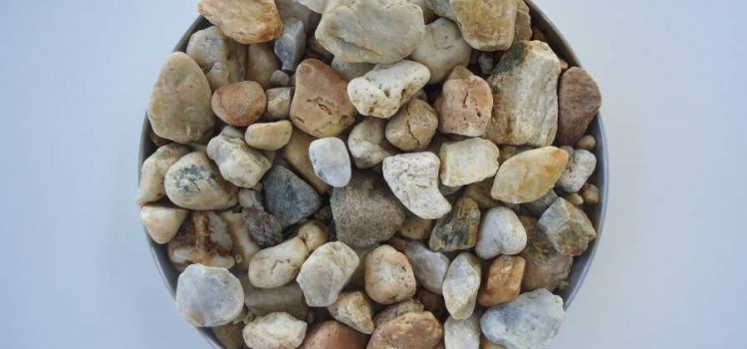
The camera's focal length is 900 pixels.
Say how far the quartz pebble seen at (208, 295) is from the rock seen at (525, 96). -> 16.1 centimeters
Estimate the distance between the camera and the quartz pebble seen at (208, 295). -> 37.9 centimeters
Estimate the true distance between the point at (449, 58) and the point at (151, 166). -> 13.9 centimeters
What's the depth to the rock seen at (525, 96)? -> 39.1 centimeters
